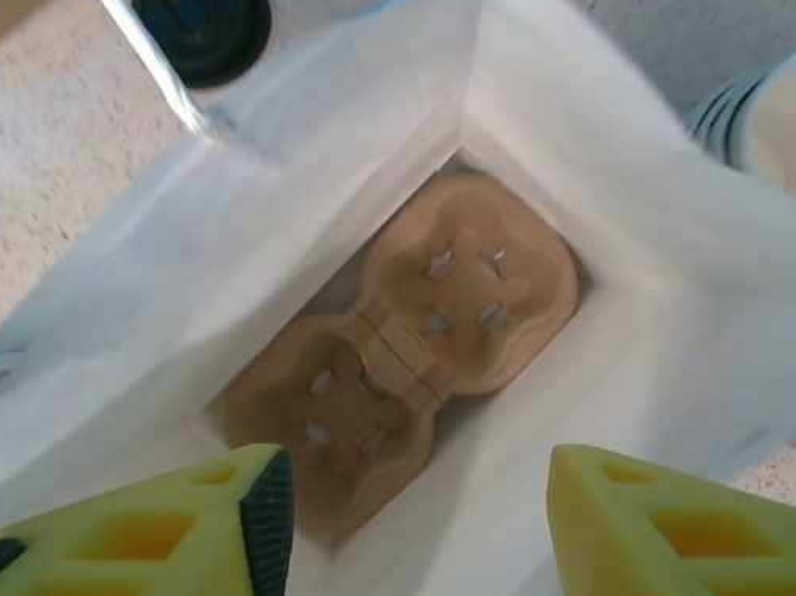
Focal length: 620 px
Turn this picture upside down. Is the brown pulp cup carrier at [471, 279] then on the right or left of the black lid at [202, 3]?
left
Which direction should a lid resting on the black lid at [202, 3] be shifted in the image to cover the brown pulp cup carrier at [471, 279] instead, left or right?
right
